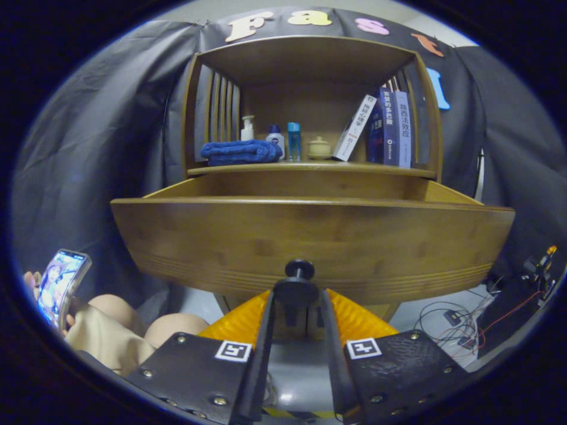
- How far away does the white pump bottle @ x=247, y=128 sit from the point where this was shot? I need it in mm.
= 589
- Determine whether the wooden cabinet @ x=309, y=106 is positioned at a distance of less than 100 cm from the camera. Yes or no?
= yes
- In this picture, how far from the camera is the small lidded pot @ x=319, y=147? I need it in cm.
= 54.5
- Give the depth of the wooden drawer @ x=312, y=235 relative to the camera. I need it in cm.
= 14.9
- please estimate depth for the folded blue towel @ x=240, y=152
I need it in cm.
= 40.5
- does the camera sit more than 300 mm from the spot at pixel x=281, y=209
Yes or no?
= no
